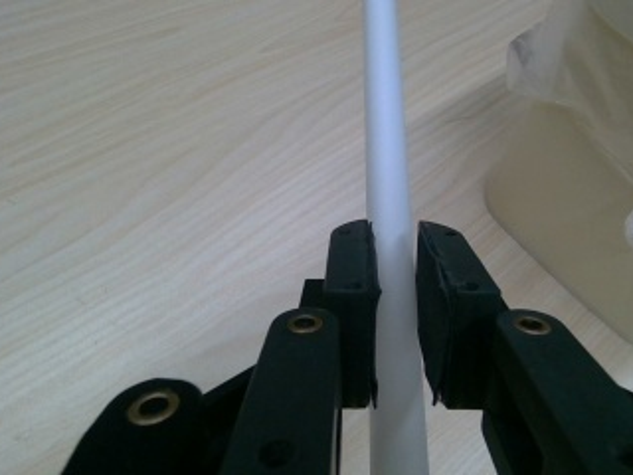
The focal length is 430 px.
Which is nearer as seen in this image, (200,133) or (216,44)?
(200,133)

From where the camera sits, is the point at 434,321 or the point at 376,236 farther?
the point at 376,236

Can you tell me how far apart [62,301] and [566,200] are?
0.26 metres

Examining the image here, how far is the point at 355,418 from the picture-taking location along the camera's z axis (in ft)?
0.67

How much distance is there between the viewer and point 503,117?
302 millimetres

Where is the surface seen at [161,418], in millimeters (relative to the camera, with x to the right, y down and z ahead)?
(-21, 25, 60)

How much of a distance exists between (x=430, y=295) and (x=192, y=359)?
16.0 cm

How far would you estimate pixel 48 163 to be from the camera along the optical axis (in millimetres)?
271

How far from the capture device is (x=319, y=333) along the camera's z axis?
0.232ft

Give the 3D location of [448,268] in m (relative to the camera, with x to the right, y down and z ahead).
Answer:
(0.026, 0.006, 0.083)

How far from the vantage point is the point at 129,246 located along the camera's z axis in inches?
9.66

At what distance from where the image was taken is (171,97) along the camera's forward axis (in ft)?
0.99

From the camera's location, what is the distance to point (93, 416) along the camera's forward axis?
203mm

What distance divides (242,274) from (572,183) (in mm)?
174

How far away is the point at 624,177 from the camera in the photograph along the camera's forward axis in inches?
6.58

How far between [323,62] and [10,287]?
24.2 centimetres

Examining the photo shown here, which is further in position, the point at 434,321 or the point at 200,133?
the point at 200,133
